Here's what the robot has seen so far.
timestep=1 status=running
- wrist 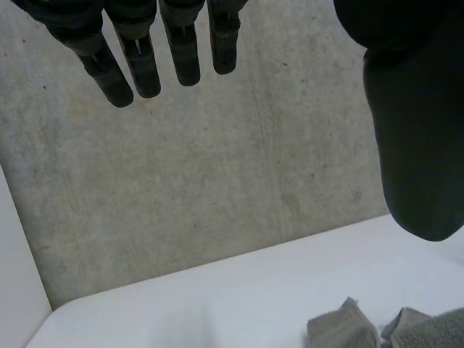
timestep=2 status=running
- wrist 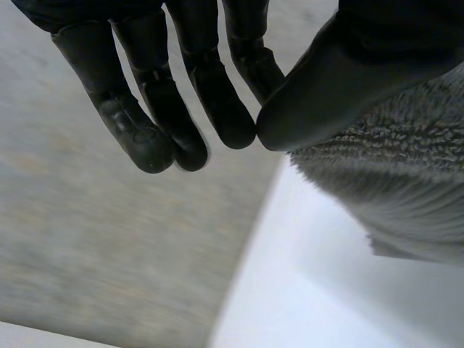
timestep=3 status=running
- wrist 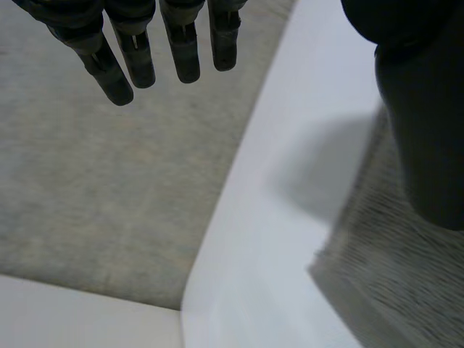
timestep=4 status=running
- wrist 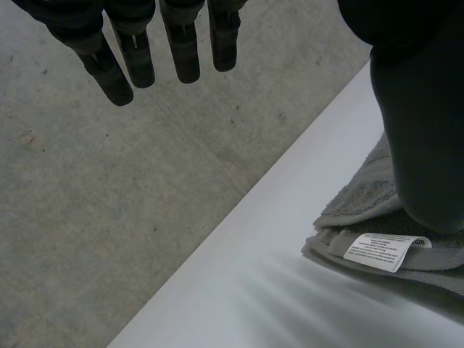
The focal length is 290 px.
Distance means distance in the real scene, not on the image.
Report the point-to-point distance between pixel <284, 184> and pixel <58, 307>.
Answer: It's about 51.5 centimetres.
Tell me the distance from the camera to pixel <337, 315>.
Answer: Depth: 23.4 centimetres.
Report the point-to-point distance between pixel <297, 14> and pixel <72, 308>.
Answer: About 89.3 centimetres.
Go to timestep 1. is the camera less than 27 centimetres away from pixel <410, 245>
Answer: no
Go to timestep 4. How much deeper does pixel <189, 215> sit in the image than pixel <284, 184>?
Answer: It's 9.8 centimetres deeper.
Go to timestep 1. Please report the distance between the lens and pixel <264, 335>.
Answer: It's about 40.9 centimetres away.
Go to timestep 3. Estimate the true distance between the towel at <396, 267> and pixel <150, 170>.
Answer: I get 40.5 centimetres.
